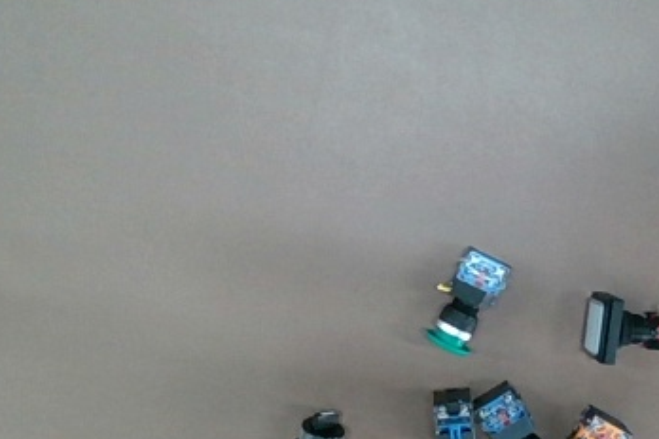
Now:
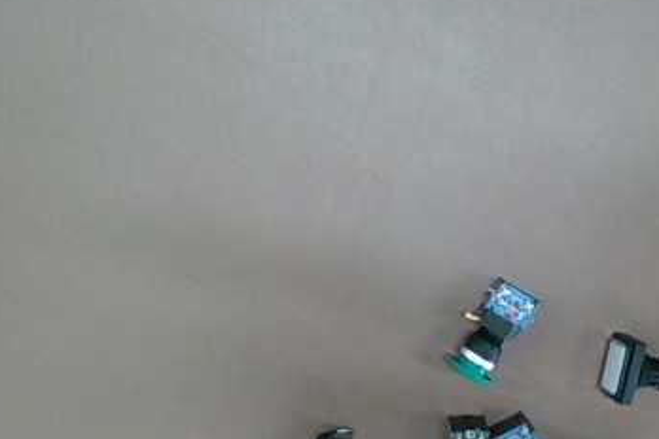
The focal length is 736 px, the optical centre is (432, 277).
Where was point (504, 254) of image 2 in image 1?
[471, 222]
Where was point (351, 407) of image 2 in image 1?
[335, 389]
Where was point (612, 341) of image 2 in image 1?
[591, 301]
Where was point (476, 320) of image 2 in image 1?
[448, 292]
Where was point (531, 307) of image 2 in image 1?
[501, 273]
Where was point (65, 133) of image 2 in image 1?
[29, 144]
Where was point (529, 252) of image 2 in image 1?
[497, 218]
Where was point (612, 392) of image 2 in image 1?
[595, 353]
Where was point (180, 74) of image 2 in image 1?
[133, 75]
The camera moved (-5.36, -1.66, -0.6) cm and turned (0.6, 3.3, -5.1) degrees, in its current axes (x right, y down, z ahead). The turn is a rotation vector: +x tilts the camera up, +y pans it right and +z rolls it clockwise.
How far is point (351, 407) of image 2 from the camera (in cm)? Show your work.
In image 1: (335, 389)
Lens distortion: small
With the camera's turn undone = (335, 389) rotated by (-0.6, -3.3, 5.1) degrees = (281, 387)
Shift in x = 281 - 351 = -70 px
Pixels from centre = 281 - 432 = -151 px
Depth = (focal length * move right - pixels from centre * move ahead) / shift = (736 * (-5.36) - (-151) * (-0.6)) / (-70) = (-3944.96 - 90.6) / (-70) = -4035.56 / (-70) = 57.7 cm
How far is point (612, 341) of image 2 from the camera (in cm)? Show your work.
In image 1: (591, 301)
Lens distortion: small
With the camera's turn undone = (591, 301) rotated by (-0.6, -3.3, 5.1) degrees = (544, 320)
Shift in x = 544 - 612 = -68 px
Pixels from centre = 544 - 432 = 112 px
Depth = (focal length * move right - pixels from centre * move ahead) / shift = (736 * (-5.36) - 112 * (-0.6)) / (-68) = (-3944.96 - (-67.2)) / (-68) = -3877.76 / (-68) = 57.0 cm
